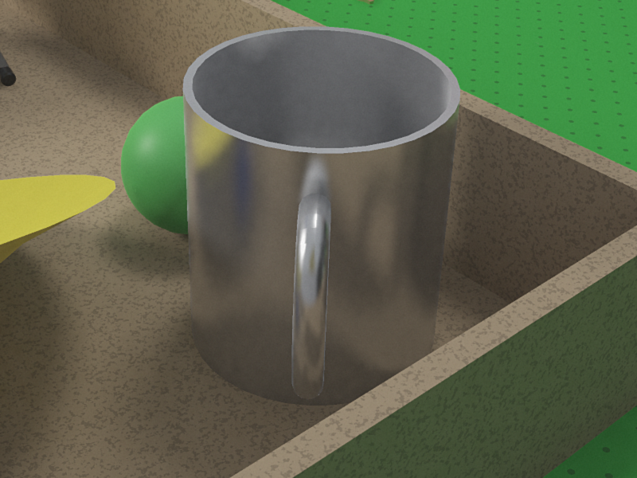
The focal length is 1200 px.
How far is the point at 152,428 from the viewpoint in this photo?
15.87 inches

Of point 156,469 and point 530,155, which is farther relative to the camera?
point 530,155

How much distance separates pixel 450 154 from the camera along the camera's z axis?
391mm

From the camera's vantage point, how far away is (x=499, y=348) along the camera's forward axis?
0.332m

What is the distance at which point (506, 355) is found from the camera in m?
0.337

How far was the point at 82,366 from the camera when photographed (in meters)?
0.428

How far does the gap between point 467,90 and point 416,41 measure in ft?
0.206

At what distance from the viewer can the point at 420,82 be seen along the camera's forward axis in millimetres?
423

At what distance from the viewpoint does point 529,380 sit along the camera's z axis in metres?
0.354

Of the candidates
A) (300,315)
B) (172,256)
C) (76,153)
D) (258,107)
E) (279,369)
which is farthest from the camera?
(76,153)

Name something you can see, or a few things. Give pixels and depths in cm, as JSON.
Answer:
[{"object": "mug", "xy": [315, 192], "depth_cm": 36.6}]

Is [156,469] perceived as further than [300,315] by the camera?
Yes

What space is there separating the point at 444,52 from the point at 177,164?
9.59 inches

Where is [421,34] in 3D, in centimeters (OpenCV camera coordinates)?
(5.8, -11.5, 67.9)

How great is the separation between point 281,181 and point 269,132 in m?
0.087

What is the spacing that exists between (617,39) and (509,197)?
27.3 cm

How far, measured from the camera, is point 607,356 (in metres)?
0.387

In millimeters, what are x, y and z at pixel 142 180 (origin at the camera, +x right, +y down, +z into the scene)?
(-69, -23, 469)
